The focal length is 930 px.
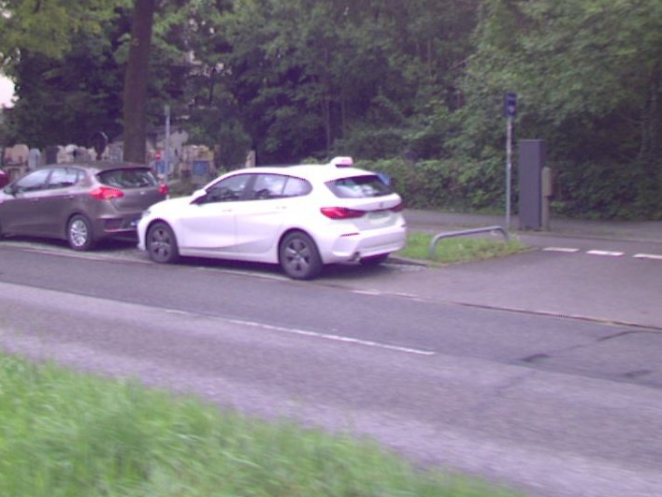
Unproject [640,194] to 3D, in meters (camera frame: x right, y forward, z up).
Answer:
(6.25, 19.54, 1.10)

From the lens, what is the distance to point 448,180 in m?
22.3

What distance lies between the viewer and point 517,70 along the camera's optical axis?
20.9 metres

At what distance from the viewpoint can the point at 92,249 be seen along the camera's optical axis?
15241 mm

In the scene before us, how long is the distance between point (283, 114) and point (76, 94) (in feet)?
40.2

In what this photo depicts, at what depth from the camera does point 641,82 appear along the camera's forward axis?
19.6 meters

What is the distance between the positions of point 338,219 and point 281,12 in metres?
23.3

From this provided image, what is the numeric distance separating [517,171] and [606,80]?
15.1 feet

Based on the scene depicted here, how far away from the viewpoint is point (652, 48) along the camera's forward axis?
1621cm

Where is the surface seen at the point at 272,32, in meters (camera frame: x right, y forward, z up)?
(-2.16, 33.63, 7.70)

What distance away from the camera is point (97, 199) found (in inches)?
591

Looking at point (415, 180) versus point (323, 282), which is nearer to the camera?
point (323, 282)

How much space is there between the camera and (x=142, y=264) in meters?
13.7

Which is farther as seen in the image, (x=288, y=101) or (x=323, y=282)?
(x=288, y=101)

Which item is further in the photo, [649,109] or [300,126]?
[300,126]

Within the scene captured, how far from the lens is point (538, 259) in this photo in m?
13.9

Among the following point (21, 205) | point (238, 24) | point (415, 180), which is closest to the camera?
point (21, 205)

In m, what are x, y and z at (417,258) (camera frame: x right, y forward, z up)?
(1.24, 13.82, -0.13)

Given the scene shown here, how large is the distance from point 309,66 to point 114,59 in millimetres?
9277

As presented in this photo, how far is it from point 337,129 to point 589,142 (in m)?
16.9

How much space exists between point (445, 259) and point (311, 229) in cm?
247

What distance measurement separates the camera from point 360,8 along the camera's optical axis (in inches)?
1460

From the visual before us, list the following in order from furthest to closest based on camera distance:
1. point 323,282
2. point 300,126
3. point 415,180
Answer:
point 300,126 → point 415,180 → point 323,282
